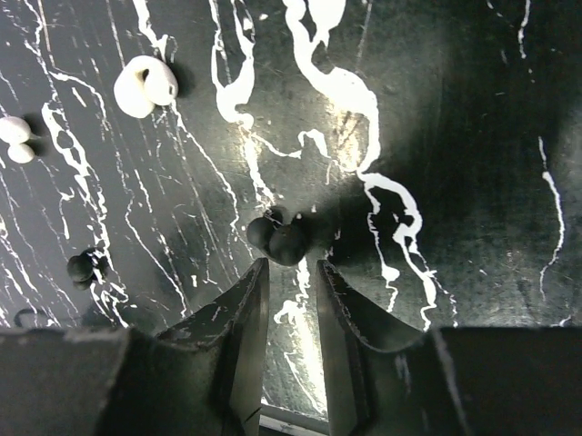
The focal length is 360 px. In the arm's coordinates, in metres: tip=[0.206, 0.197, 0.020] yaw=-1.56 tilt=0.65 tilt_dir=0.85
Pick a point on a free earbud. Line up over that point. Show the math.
Free earbud: pixel (146, 84)
Going straight down, the gripper lands at: (290, 268)
Gap right in the image ≈ -0.065 m
Gap up in the image ≈ 0.071 m
Image right, in the arm's axes = (cos(yaw), sin(yaw)) = (cos(-1.56), sin(-1.56)) = (0.011, -1.000)
Image up, in the arm's axes = (-sin(yaw), cos(yaw)) = (1.000, 0.011)
Move = gap right × image right + gap up × image up = -0.065 × (0.011, -1.000) + 0.071 × (1.000, 0.011) = (0.070, 0.066) m
Goal = tip + move = (0.206, 0.197) + (0.070, 0.066) = (0.276, 0.263) m
Distance to move = √(0.070² + 0.066²) = 0.096 m
Already lined up (within 0.02 m)? 0.096 ≥ 0.02, so no
